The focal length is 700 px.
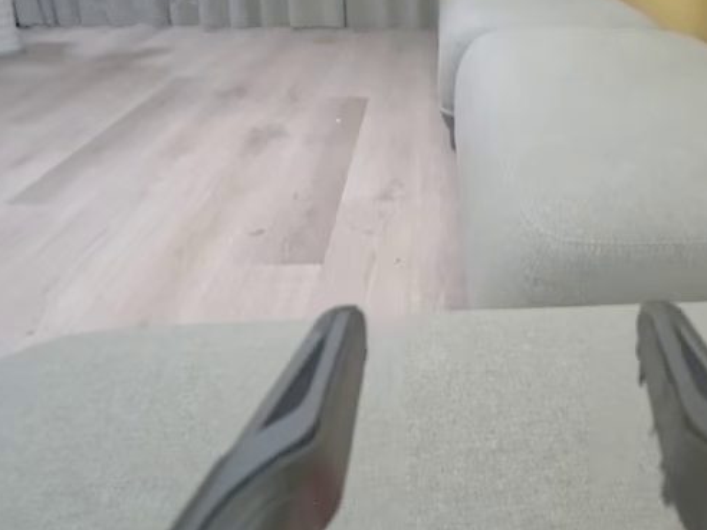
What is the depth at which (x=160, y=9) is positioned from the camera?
3.808 m

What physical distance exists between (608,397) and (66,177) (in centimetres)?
172.2

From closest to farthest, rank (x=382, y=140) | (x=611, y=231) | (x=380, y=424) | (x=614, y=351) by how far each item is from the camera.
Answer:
1. (x=380, y=424)
2. (x=614, y=351)
3. (x=611, y=231)
4. (x=382, y=140)

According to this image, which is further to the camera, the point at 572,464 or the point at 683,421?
the point at 572,464

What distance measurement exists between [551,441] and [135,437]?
0.213 m

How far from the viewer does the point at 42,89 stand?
267.9cm

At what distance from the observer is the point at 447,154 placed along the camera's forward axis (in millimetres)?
1880

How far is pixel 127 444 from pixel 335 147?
1649 mm

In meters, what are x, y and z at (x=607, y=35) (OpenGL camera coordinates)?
(0.520, 0.478, -1.381)

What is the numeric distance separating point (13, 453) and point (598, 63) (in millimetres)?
1061

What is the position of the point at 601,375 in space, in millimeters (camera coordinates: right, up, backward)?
(141, -64, -383)

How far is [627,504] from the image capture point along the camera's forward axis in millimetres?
293

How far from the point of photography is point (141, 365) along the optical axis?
1.503ft

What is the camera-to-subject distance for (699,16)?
157.1 centimetres

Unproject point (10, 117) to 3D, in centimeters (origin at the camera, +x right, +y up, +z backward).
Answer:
(-103.0, 45.4, -237.8)

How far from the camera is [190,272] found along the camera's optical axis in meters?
1.364

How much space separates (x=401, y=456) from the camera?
34.2 cm

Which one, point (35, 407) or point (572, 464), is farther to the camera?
point (35, 407)

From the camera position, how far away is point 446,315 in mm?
474

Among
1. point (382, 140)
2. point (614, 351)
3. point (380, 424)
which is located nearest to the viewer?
point (380, 424)

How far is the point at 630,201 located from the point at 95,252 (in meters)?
1.104

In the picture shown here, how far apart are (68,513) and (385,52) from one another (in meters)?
2.962

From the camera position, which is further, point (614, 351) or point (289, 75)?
point (289, 75)
